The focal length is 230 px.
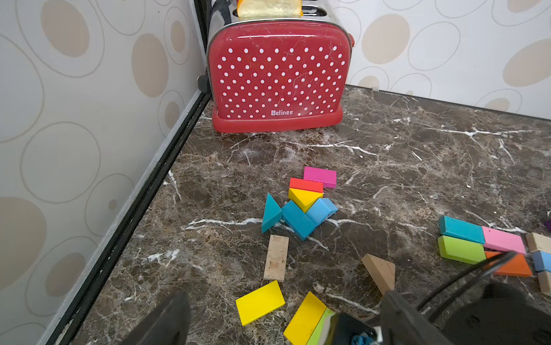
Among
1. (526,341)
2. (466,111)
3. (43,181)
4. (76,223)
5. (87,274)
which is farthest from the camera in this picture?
(466,111)

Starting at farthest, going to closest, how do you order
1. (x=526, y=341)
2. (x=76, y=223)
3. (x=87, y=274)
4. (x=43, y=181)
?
1. (x=87, y=274)
2. (x=76, y=223)
3. (x=43, y=181)
4. (x=526, y=341)

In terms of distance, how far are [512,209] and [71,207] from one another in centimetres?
73.4

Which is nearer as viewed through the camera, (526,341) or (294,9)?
(526,341)

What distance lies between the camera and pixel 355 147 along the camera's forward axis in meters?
0.474

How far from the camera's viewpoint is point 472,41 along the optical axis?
498mm

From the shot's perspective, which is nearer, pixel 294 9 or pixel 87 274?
pixel 294 9

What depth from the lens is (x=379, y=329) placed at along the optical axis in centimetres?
16.8

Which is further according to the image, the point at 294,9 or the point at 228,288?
the point at 294,9

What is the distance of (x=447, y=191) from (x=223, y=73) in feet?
1.490

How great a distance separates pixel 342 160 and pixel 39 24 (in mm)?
464

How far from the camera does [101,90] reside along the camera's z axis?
35.2 cm

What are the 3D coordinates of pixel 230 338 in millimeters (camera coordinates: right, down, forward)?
(-58, 200, 289)

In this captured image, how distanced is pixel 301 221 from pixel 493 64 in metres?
0.589

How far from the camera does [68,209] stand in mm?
332

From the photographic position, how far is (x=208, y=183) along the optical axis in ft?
1.365

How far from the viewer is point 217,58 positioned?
1.193 ft

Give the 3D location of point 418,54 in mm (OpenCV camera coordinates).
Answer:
(348, -269, 541)

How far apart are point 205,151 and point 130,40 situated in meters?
0.209

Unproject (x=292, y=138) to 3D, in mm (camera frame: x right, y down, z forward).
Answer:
(37, -67, 483)

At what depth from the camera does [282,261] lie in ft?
1.080

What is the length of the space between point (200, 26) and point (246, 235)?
514 mm

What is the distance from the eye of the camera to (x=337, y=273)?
1.099 ft
